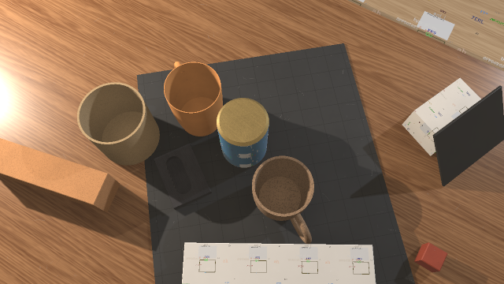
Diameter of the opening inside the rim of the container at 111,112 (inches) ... 3.6
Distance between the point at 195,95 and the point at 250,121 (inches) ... 6.4
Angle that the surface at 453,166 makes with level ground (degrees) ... 50
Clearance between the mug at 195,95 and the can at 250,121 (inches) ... 0.5
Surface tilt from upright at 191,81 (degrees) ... 3
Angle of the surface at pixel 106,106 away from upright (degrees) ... 0
